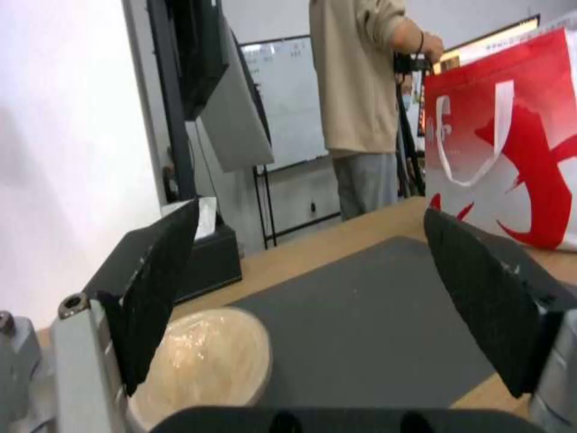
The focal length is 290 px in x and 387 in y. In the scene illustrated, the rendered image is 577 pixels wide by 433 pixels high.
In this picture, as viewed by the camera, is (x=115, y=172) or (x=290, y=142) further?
(x=290, y=142)

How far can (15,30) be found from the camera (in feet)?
2.094

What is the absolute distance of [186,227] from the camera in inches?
4.58

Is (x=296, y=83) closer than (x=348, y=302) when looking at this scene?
No

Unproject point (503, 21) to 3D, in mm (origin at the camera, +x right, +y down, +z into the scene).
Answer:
(2928, -2006, 3995)

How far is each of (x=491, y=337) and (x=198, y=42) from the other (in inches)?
32.63

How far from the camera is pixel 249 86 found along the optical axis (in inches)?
72.89

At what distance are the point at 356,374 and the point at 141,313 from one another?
1.105 ft

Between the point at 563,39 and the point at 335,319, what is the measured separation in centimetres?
48.8

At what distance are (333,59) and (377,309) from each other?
3.251 ft

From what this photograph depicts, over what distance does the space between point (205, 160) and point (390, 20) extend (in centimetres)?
225.6

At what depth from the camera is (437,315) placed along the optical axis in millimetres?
437

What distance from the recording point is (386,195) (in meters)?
1.353

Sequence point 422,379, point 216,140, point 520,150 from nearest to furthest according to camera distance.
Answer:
point 422,379, point 520,150, point 216,140

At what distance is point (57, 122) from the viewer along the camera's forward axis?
26.79 inches

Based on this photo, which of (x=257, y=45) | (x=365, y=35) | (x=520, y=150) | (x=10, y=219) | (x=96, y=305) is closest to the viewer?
(x=96, y=305)

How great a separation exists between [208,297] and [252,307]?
137mm

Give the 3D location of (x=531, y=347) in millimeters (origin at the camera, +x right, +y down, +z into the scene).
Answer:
(62, 25, 74)

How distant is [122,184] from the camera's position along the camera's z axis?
0.743 metres

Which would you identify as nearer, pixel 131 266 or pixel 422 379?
pixel 131 266

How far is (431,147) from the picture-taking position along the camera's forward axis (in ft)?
2.083

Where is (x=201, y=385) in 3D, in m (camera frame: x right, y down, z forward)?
(-0.113, 0.162, 0.371)

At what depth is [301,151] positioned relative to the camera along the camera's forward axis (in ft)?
10.096
